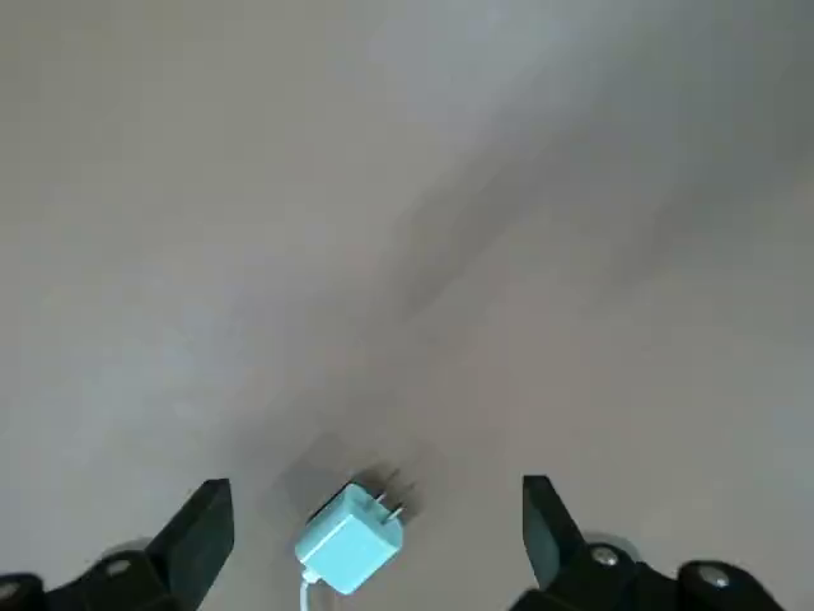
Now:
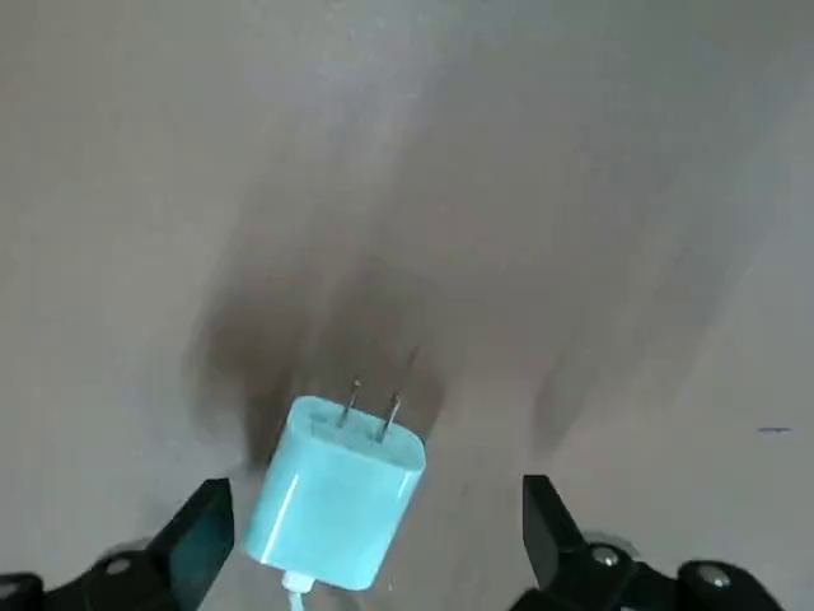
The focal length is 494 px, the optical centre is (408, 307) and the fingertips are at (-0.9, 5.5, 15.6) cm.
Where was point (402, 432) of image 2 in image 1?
[394, 521]
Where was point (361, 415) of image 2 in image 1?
[377, 505]
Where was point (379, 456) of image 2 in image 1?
[379, 533]
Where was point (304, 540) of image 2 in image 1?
[325, 557]
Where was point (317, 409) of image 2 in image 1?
[358, 496]
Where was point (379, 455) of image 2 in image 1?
[379, 533]
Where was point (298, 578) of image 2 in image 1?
[311, 574]
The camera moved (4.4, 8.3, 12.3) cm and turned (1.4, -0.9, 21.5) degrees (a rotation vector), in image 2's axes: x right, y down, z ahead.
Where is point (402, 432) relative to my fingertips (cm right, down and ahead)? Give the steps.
In image 1: (394, 521)
Lens distortion: small
Without the rotation = (394, 521) rotated by (-1.4, 0.9, -21.5) degrees = (484, 524)
Disparity in y = 524 - 432 = 92 px
Pixels from centre = 524 - 307 = 217 px
Depth = (focal length × move down - pixels from centre × move ahead) / disparity = (494 × 8.3 - 217 × 12.3) / 92 = (4100.2 - 2669.1) / 92 = 1431.1 / 92 = 15.6 cm
Right of the camera = (x - centre x) × depth / focal length = (402 - 408) × 15.6 / 494 = -0.2 cm
Down from the camera = (y - centre y) × depth / focal length = (432 - 307) × 15.6 / 494 = 3.9 cm
Offset = (right, down, depth) - fingertips = (-0.2, 3.9, 15.6) - (-0.9, 5.5, 15.6) = (0.7, -1.6, 0.0) cm
Between the fingers? maybe
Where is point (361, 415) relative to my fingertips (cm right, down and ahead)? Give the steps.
In image 1: (377, 505)
Lens distortion: small
Without the rotation = (377, 505) rotated by (-1.4, 0.9, -21.5) degrees = (462, 515)
Disparity in x = 462 - 361 = 101 px
Pixels from centre = 462 - 408 = 54 px
Depth = (focal length × move right - pixels from centre × move ahead) / disparity = (494 × 4.4 - 54 × 12.3) / 101 = (2173.6 - 664.2) / 101 = 1509.4 / 101 = 14.9 cm
Right of the camera = (x - centre x) × depth / focal length = (361 - 408) × 14.9 / 494 = -1.4 cm
Down from the camera = (y - centre y) × depth / focal length = (415 - 307) × 14.9 / 494 = 3.3 cm
Offset = (right, down, depth) - fingertips = (-1.4, 3.3, 14.9) - (-0.9, 5.5, 15.6) = (-0.5, -2.2, -0.7) cm
Between the fingers? no
